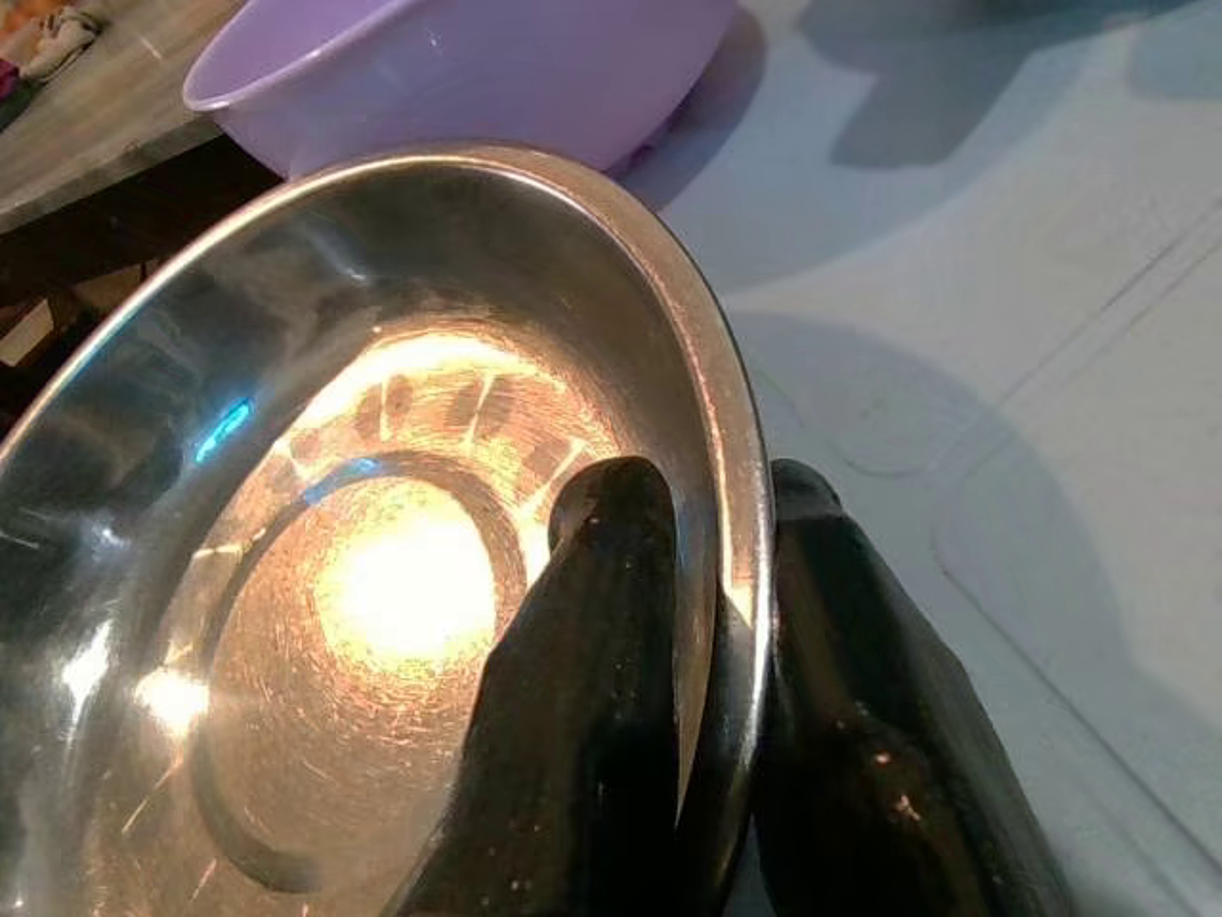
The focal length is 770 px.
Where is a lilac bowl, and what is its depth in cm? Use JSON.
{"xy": [316, 85], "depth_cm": 13.2}
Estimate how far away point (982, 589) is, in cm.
9.7
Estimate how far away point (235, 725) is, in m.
0.138
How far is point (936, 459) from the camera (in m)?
0.111
